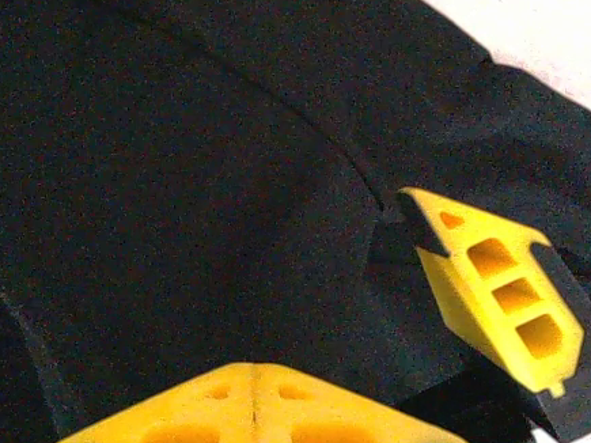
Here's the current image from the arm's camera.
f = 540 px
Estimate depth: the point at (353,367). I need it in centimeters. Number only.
32.1
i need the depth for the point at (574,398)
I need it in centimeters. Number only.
14.5
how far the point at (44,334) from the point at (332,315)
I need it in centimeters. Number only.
15.3
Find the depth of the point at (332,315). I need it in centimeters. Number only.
29.2
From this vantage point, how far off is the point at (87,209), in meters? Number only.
0.203
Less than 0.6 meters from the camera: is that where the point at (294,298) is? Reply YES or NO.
YES.
